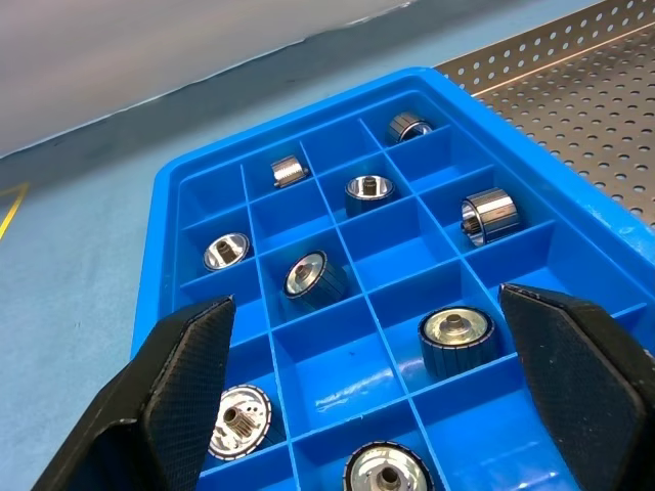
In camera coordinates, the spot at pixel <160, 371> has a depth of 6.6 centimetres.
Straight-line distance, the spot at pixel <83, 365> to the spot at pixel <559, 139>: 39.3 centimetres.
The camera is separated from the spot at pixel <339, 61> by 52.4 centimetres.
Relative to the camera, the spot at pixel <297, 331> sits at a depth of 20.7 centimetres.
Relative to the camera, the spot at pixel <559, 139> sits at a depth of 30.7 centimetres.
